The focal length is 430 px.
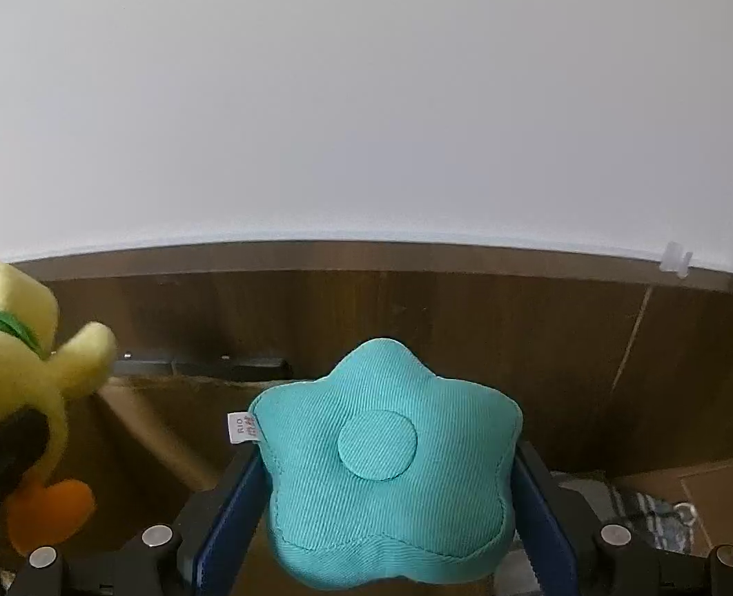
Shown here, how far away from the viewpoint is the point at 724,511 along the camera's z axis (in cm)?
27.8

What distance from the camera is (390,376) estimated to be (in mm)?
112

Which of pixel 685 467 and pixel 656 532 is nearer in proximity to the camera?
pixel 656 532

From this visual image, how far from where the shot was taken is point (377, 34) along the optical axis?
0.215 metres

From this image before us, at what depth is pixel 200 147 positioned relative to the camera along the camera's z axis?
24.5 centimetres

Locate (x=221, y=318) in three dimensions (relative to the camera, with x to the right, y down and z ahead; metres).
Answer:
(-0.089, 0.011, 0.253)

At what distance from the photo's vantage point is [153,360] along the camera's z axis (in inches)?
10.58

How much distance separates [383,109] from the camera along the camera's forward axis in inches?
9.31

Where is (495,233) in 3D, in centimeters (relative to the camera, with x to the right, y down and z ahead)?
(8.5, -4.4, 27.2)

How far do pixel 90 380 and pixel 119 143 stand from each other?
181 mm

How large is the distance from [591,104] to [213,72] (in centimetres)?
23.6

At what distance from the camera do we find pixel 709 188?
0.810ft

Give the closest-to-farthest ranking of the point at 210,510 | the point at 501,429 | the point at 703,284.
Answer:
the point at 210,510, the point at 501,429, the point at 703,284

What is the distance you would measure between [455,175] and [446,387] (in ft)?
0.585

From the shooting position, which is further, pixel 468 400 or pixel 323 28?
pixel 323 28

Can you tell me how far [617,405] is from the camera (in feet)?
0.949

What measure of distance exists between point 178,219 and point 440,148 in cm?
17.7

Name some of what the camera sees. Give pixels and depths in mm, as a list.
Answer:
- box (159, 418): 226 mm
- teal star-shaped cushion (386, 467): 94 mm
